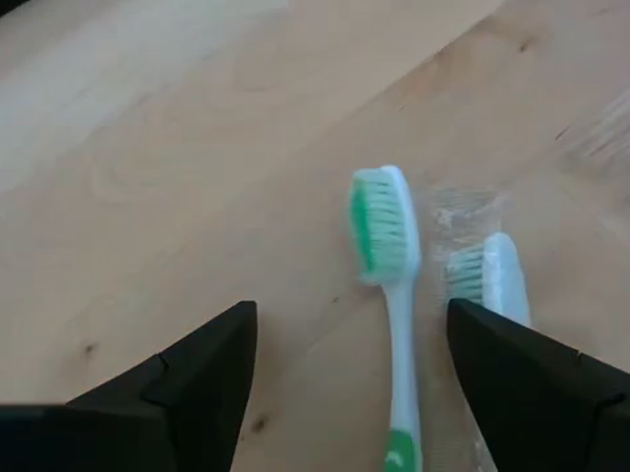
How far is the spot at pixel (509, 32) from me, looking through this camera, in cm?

11.6

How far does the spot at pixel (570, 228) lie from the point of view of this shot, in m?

0.102

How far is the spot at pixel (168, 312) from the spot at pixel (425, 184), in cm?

7.2

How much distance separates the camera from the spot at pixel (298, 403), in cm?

9.7

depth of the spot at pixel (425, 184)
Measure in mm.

107

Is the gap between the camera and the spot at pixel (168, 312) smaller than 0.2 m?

yes

